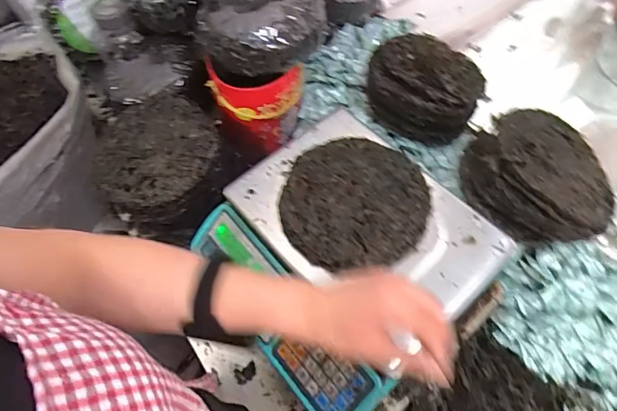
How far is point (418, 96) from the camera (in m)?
0.727
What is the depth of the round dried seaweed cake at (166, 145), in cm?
73.2
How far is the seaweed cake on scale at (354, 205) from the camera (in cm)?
60.2
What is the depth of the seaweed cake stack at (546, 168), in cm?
69.2
